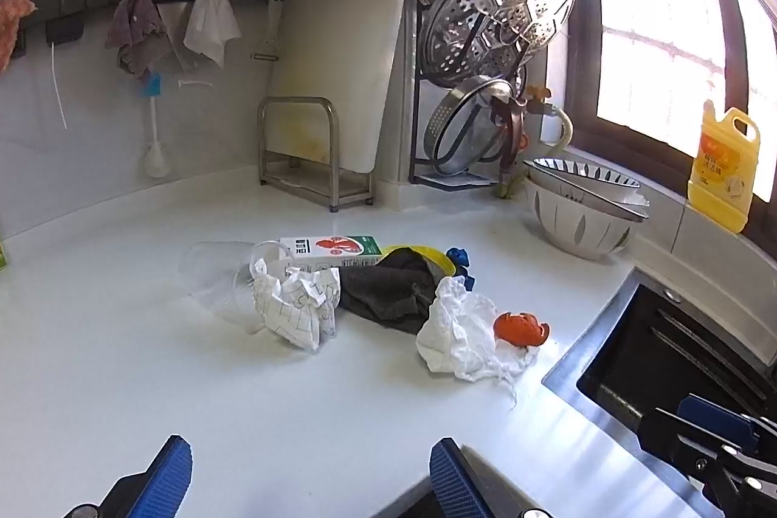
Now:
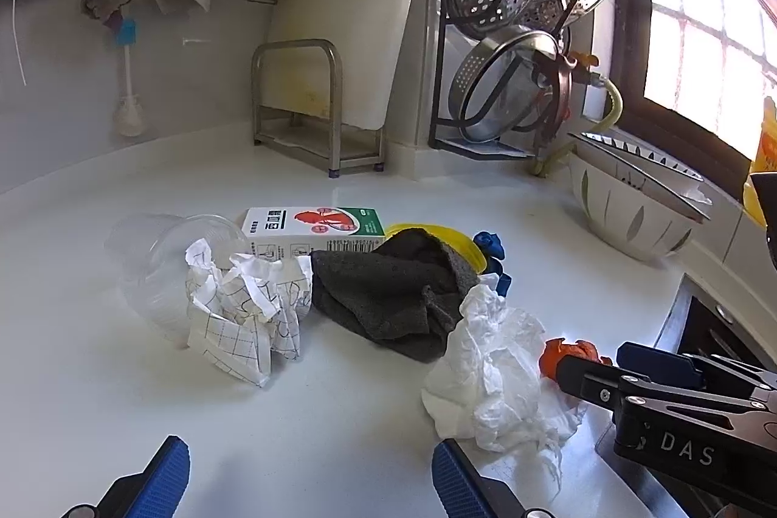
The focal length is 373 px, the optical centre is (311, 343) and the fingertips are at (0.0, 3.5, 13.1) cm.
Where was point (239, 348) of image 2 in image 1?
[301, 324]
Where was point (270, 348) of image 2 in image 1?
[319, 326]
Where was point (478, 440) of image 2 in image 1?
[455, 371]
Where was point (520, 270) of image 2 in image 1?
[483, 274]
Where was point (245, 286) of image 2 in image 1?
[302, 285]
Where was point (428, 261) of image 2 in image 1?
[414, 268]
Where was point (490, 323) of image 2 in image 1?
[455, 299]
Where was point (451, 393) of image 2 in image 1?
[434, 344]
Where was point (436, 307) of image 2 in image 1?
[421, 296]
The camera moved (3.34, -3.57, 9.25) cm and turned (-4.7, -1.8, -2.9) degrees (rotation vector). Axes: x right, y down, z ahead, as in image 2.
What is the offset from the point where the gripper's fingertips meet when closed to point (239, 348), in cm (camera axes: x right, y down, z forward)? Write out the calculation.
Match in image 1: (301, 324)
Lens distortion: small
Without the rotation = (301, 324) rotated by (4.7, 1.8, 2.9) degrees = (314, 293)
Disparity in x = 314 - 239 = 75 px
Pixels from centre = 314 - 311 = 3 px
Depth = (focal length · move right - pixels from centre · move ahead) / disparity = (373 · 3.34 - 3 · 9.25) / 75 = (1245.82 - 27.75) / 75 = 1218.07 / 75 = 16.2 cm
Right of the camera = (x - centre x) · depth / focal length = (239 - 311) · 16.2 / 373 = -3.1 cm
Down from the camera = (y - centre y) · depth / focal length = (348 - 343) · 16.2 / 373 = 0.2 cm
Offset = (right, down, depth) - fingertips = (-3.1, 0.2, 16.2) - (0.0, 3.5, 13.1) = (-3.1, -3.3, 3.1) cm
If I closed now, would that point be between the fingertips? no
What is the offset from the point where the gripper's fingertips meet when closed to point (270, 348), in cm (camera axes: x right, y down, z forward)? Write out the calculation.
Match in image 1: (319, 326)
Lens distortion: small
Without the rotation = (319, 326) rotated by (4.7, 1.8, 2.9) degrees = (332, 296)
Disparity in x = 332 - 270 = 62 px
Pixels from centre = 332 - 311 = 21 px
Depth = (focal length · move right - pixels from centre · move ahead) / disparity = (373 · 3.34 - 21 · 9.25) / 62 = (1245.82 - 194.25) / 62 = 1051.57 / 62 = 17.0 cm
Right of the camera = (x - centre x) · depth / focal length = (270 - 311) · 17.0 / 373 = -1.9 cm
Down from the camera = (y - centre y) · depth / focal length = (348 - 343) · 17.0 / 373 = 0.2 cm
Offset = (right, down, depth) - fingertips = (-1.9, 0.2, 17.0) - (0.0, 3.5, 13.1) = (-1.9, -3.3, 3.9) cm
If I closed now, would that point be between the fingertips? no
